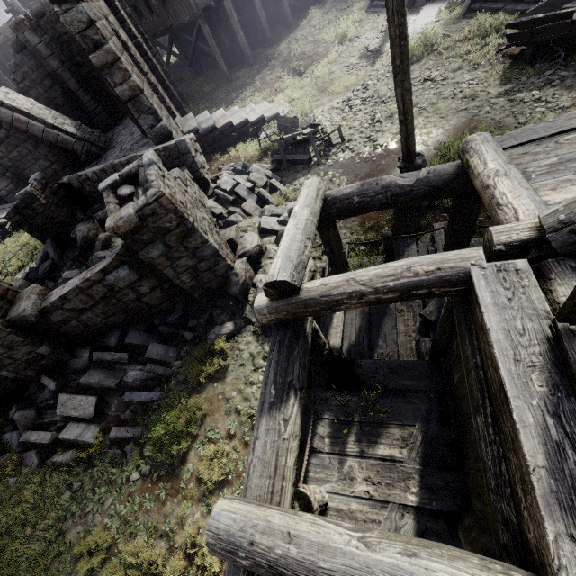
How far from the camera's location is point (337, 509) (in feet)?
14.0

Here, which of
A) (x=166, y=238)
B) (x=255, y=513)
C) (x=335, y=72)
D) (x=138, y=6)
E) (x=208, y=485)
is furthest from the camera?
(x=138, y=6)

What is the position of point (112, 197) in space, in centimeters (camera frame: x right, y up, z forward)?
(-355, 182, 580)

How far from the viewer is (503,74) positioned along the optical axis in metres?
8.95

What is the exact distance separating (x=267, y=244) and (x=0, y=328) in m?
6.23

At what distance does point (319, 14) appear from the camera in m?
21.1

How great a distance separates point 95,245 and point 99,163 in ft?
31.9

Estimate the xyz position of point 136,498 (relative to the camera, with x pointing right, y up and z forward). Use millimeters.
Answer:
(-2822, -3911, 5359)

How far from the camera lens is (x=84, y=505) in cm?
560

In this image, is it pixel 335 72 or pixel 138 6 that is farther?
pixel 138 6

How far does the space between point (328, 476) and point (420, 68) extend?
46.3ft

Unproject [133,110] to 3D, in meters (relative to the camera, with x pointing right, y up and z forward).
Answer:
(-5.32, 6.12, 9.92)

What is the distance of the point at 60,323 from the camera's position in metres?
6.89

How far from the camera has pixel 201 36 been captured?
898 inches

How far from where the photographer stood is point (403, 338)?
545cm

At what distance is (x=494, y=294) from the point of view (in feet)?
7.09

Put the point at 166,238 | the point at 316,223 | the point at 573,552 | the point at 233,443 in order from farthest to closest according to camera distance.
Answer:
the point at 166,238 → the point at 233,443 → the point at 316,223 → the point at 573,552

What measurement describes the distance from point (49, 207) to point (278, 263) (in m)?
10.0

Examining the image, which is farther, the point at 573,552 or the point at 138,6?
the point at 138,6

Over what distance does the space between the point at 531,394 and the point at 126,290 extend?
24.2ft

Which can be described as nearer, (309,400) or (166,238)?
(309,400)

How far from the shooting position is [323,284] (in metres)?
3.10

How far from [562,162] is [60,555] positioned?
9.44m
